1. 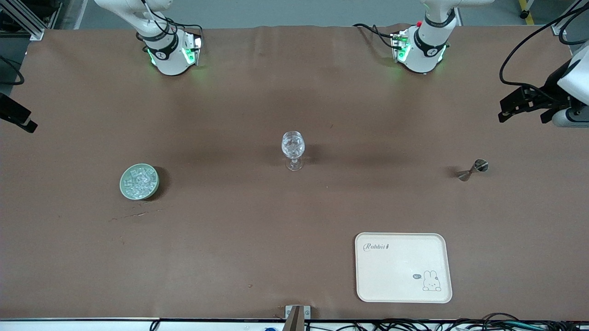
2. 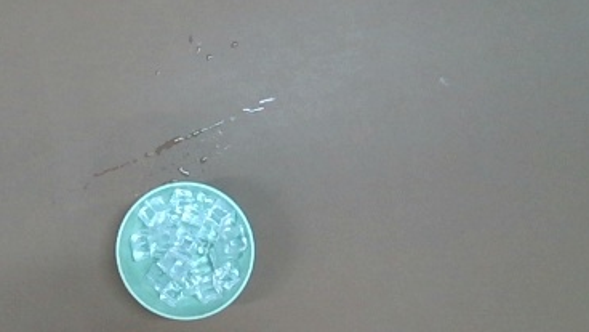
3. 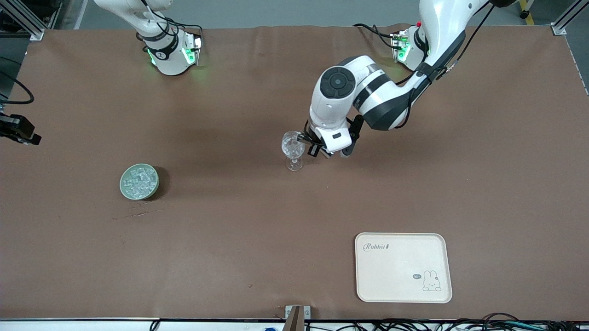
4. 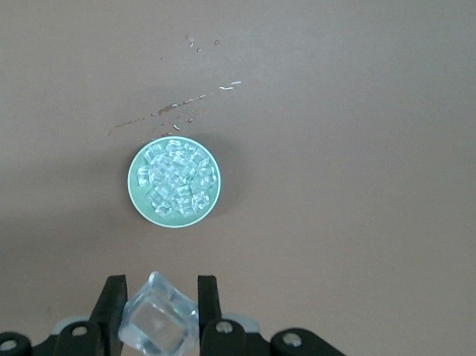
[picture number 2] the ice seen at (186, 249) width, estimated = 11.4 centimeters
